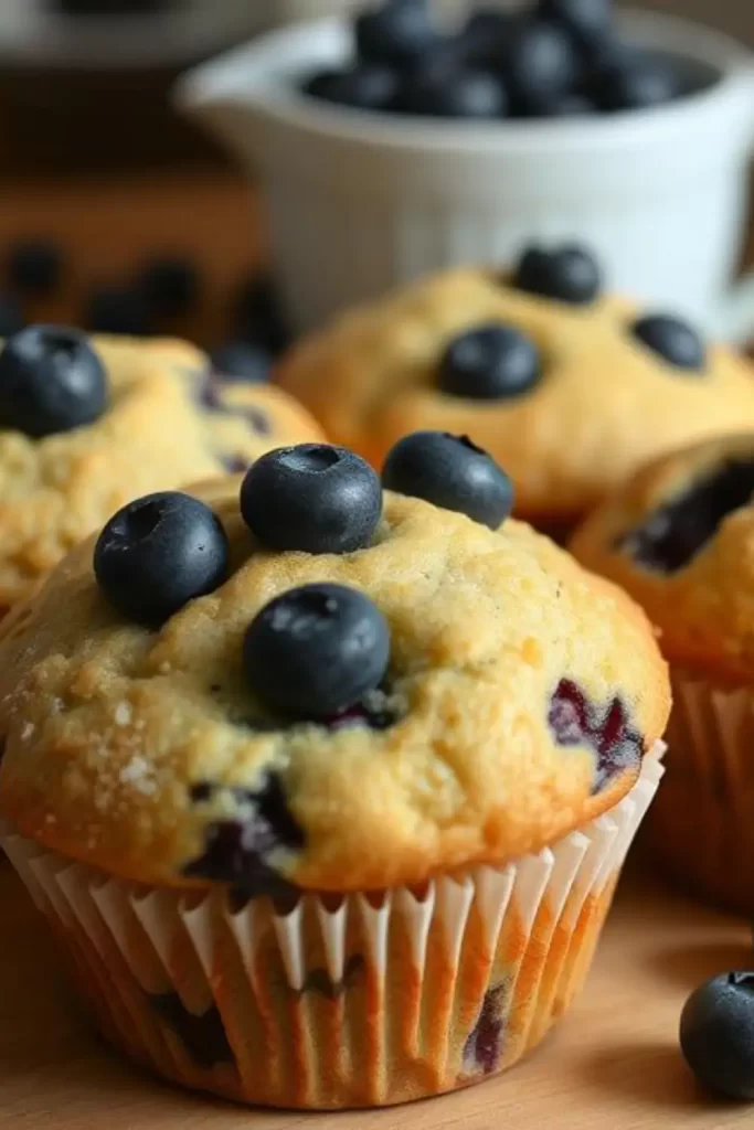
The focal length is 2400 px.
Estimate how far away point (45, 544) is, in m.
0.317
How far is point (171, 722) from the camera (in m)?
0.261
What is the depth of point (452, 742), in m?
0.261
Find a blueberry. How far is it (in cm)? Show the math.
Location: (316, 651)
Edges: (248, 683), (384, 619)
Apparent size = √((384 - 248)² + (683 - 619)²) = 150 px
Actual size ≈ 1.6 cm
Distance = focal length · actual size / apparent size = 2400 · 1.6 / 150 = 25.6 cm
